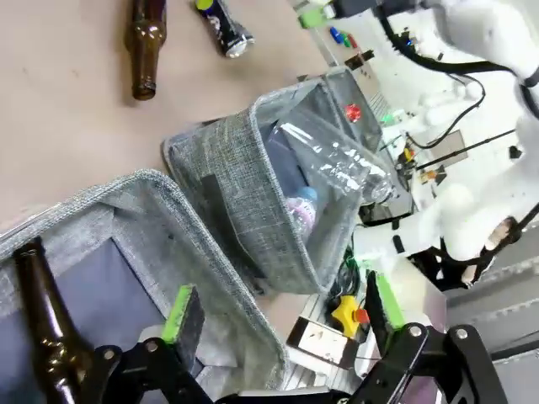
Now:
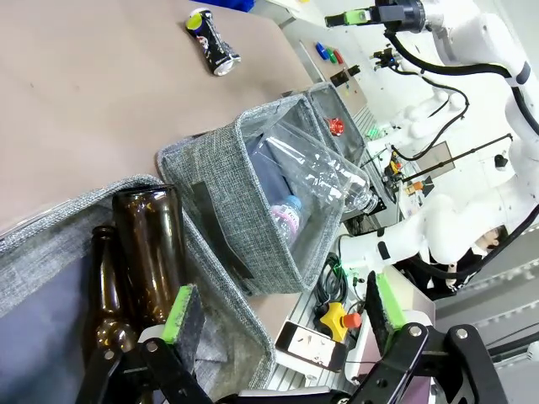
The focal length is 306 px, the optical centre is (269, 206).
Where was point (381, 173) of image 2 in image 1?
[394, 161]
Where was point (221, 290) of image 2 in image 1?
[233, 295]
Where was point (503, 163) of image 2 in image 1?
[517, 155]
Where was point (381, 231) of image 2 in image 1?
[395, 224]
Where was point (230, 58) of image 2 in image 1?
[243, 39]
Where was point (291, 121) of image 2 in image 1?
[308, 107]
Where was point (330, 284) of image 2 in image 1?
[342, 276]
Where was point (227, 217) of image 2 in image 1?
[240, 214]
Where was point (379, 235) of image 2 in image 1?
[394, 228]
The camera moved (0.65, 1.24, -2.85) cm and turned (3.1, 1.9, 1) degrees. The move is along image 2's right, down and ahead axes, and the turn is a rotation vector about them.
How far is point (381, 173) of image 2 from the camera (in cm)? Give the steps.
Match in image 1: (394, 161)
Lens distortion: too large to triangulate
Depth: about 180.4 cm
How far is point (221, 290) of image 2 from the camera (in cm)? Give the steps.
Match in image 1: (233, 295)
Lens distortion: small
Corrected for the turn = (233, 295) rotated by (-3.1, -1.9, -1) degrees = (224, 314)
Shift in y = 314 - 290 = 24 px
Pixels from centre = 314 - 206 = 108 px
Depth = (focal length * move down - pixels from centre * move ahead) / shift = (306 * 1.24 - 108 * (-2.85)) / 24 = (379.44 - (-307.8)) / 24 = 687.24 / 24 = 28.6 cm
